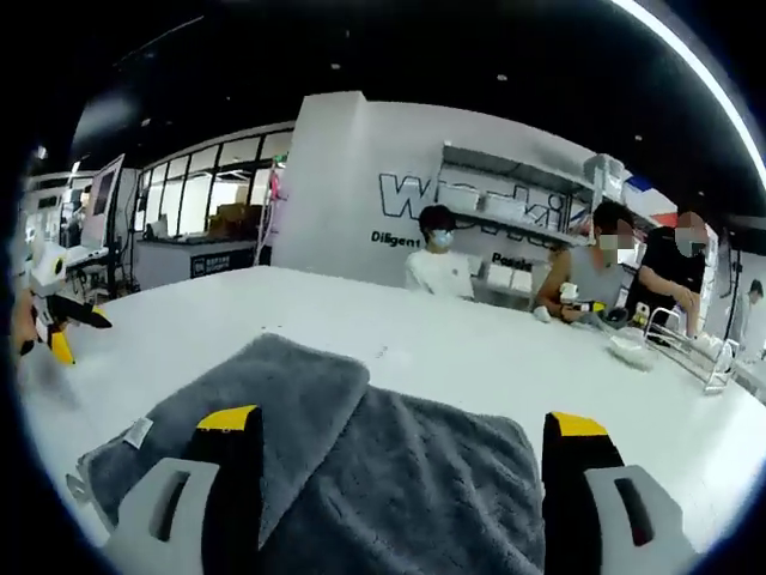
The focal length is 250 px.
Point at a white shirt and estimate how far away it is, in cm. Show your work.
Location: (439, 274)
Edge pixels: (406, 270), (469, 276)
Size in the image = √((469 - 406)² + (276 - 270)²) = 63 px
Real size ≈ 40.1 cm
Depth = focal length · real size / size in the image = 250 · 40.1 / 63 = 159.1 cm
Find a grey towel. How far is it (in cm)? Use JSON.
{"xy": [387, 482], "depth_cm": 16.6}
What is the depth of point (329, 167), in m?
2.312
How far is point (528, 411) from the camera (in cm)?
29.4
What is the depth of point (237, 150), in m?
2.929
